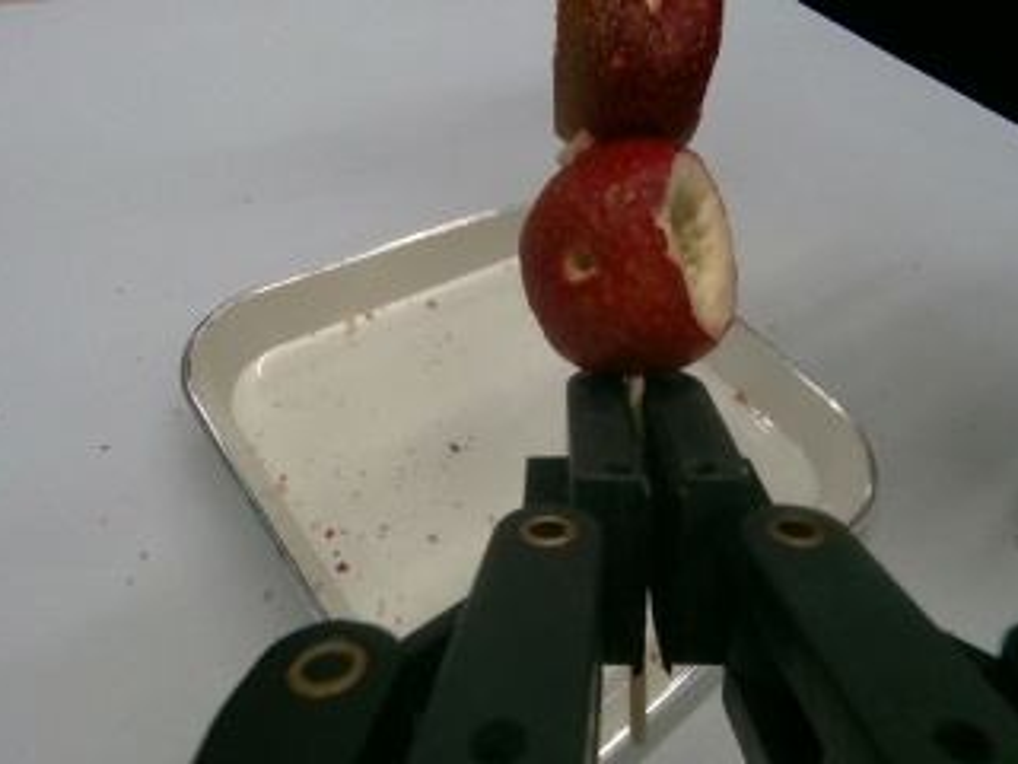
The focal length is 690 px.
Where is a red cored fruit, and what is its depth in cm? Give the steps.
Position in the image: (628, 272)
Edges: (611, 145), (644, 375)
Size in pixels = √((644 − 611)² + (375 − 145)²) = 232 px
Real size ≈ 2.8 cm
Distance from the camera = focal length × real size / size in pixels = 690 × 2.8 / 232 = 8.3 cm
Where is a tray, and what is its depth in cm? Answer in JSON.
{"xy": [376, 374], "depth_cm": 20.3}
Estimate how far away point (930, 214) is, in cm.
32.8
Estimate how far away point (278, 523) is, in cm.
16.0
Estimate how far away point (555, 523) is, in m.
0.07
